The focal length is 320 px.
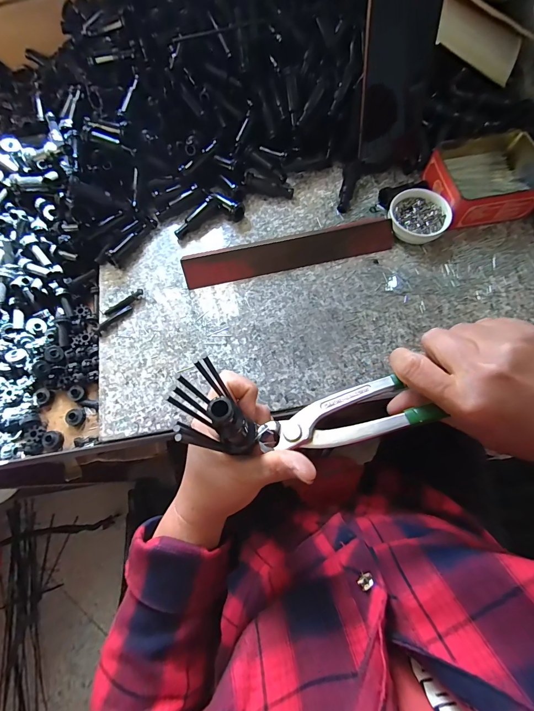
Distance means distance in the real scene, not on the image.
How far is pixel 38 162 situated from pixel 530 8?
0.75 metres

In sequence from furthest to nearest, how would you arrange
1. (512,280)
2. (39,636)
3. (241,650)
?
1. (39,636)
2. (512,280)
3. (241,650)

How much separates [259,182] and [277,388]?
286 millimetres

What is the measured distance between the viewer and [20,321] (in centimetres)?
38.1

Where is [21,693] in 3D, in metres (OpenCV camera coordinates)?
(-0.697, 0.963, 0.916)

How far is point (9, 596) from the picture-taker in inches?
39.89

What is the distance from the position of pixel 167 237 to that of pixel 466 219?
0.38 m

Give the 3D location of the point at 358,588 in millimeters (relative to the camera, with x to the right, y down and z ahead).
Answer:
(65, 165, 227)

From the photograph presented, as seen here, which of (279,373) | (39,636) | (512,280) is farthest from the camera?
(39,636)

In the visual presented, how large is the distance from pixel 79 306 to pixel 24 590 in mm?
1101

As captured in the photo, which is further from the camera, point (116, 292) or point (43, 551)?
point (43, 551)

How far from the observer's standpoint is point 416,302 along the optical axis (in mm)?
386

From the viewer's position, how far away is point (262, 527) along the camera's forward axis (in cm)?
41.9

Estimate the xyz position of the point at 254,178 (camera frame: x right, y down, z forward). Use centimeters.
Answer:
(-1.7, -23.9, 43.5)

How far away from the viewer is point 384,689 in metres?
0.16

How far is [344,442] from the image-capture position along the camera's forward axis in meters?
0.22

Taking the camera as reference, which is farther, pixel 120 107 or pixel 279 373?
pixel 120 107

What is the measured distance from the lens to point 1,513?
3.517 feet

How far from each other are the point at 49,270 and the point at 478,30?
26.59 inches

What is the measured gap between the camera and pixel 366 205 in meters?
0.44

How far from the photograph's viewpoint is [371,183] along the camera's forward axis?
45.4 centimetres

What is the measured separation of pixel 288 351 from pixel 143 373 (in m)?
0.17

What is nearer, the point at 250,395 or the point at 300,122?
the point at 250,395
